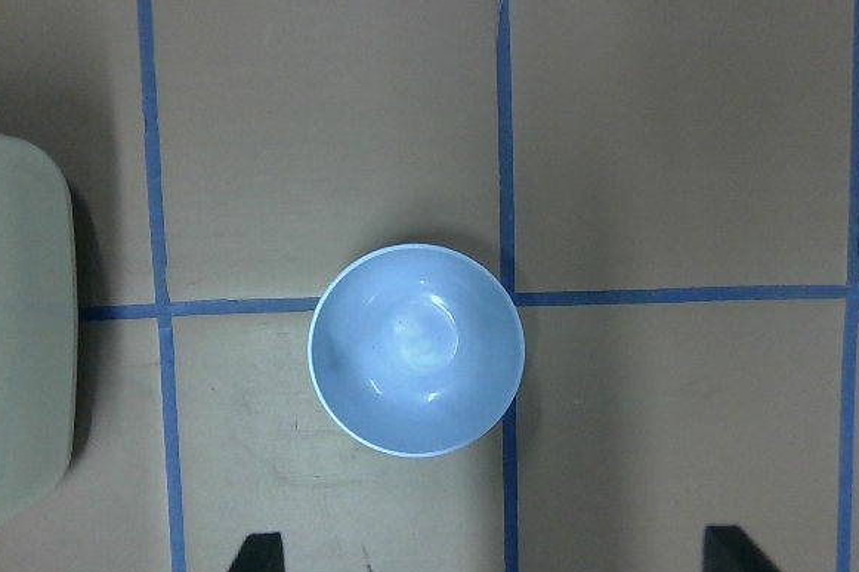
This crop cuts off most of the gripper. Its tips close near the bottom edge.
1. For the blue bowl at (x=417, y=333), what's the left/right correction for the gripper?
Looks like 2.8 centimetres left.
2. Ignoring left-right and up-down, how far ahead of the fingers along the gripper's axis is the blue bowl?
About 32.1 centimetres.
